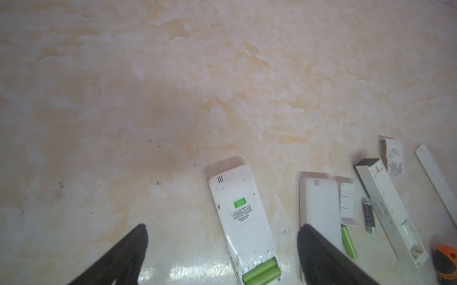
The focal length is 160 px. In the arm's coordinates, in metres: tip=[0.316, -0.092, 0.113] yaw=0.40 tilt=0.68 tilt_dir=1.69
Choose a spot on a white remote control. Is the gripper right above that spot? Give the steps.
White remote control: pixel (241, 216)
Where the gripper would land: (201, 203)
Error right in the picture ≈ 0.045 m
Error up in the picture ≈ -0.014 m
Picture right, in the arm's axes = (cos(yaw), sin(yaw)) = (cos(0.40), sin(0.40)) = (0.921, 0.389)
Picture up, in the arm's axes = (-sin(yaw), cos(yaw)) = (-0.389, 0.921)
Move = error right × picture right + error up × picture up = 0.045 × (0.921, 0.389) + (-0.014) × (-0.389, 0.921) = (0.047, 0.005) m
New position = tip + move = (0.316, -0.092) + (0.047, 0.005) = (0.363, -0.087) m
Distance to move = √(0.047² + 0.005²) = 0.047 m
Lined up (within 0.02 m)? 0.047 ≥ 0.02, so no
